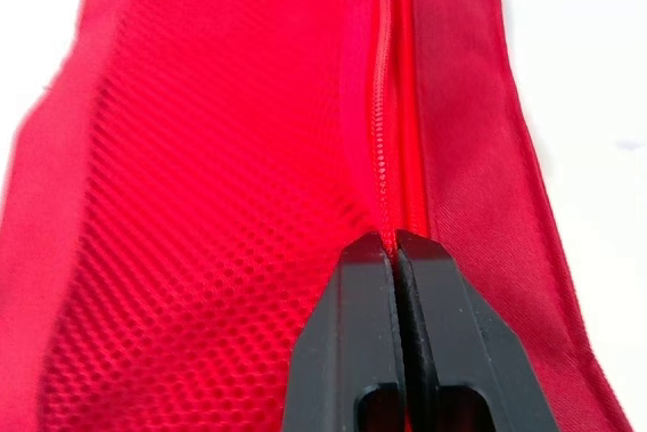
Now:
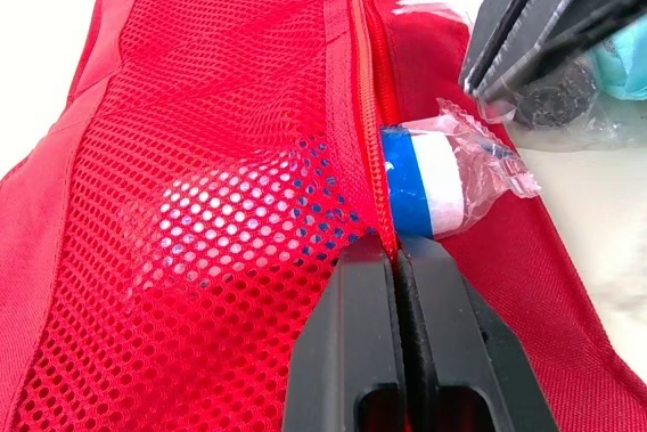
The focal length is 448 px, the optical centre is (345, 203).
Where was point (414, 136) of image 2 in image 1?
moved
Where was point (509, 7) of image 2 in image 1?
out of view
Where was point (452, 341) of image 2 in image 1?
on the gripper
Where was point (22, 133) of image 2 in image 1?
out of view
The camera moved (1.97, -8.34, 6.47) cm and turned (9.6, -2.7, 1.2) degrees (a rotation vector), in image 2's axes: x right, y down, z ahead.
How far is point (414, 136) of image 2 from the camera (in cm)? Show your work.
Same point in image 1: it moved, so can't triangulate
Depth ≈ 10.7 cm
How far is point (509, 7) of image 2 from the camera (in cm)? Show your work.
Same point in image 1: out of view, so can't triangulate
Depth ≈ 10.3 cm
